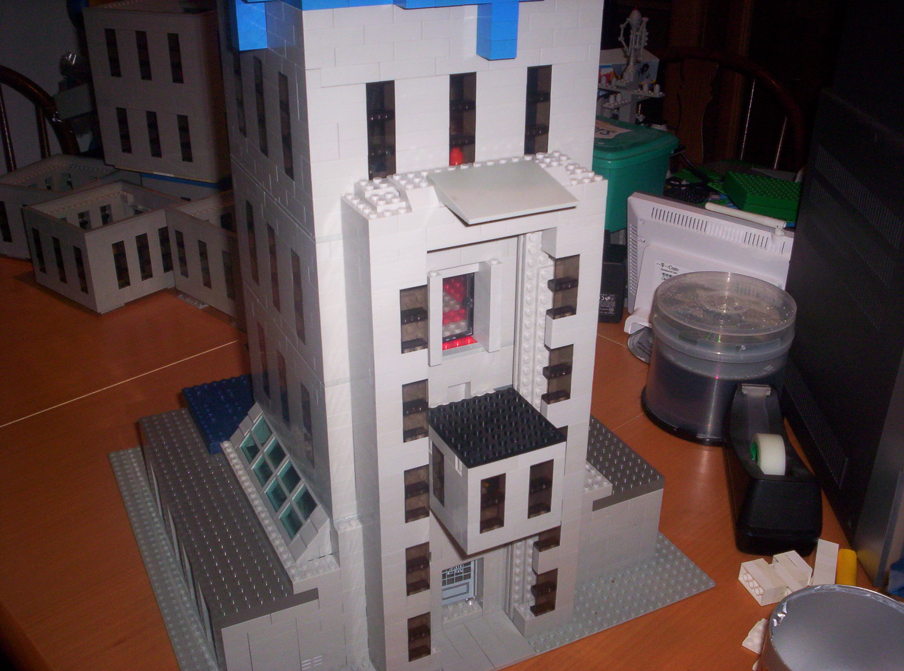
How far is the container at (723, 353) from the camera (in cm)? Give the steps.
Endpoints: (717, 271), (717, 443)
Actual size ≈ 16.6 cm
Apparent size = 443 - 271 = 172 px
Focal length ≈ 960 px
Depth = focal length · actual size / apparent size = 960 · 16.6 / 172 = 92.7 cm
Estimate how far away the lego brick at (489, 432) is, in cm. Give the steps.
Endpoints: (430, 410), (565, 440)
Actual size ≈ 8.2 cm
Apparent size = √((565 - 430)² + (440 - 410)²) = 138 px
Depth = focal length · actual size / apparent size = 960 · 8.2 / 138 = 57.0 cm
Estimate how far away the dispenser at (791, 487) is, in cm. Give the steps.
Endpoints: (757, 383), (778, 553)
Actual size ≈ 14.4 cm
Apparent size = √((778 - 757)² + (553 - 383)²) = 171 px
Depth = focal length · actual size / apparent size = 960 · 14.4 / 171 = 80.8 cm
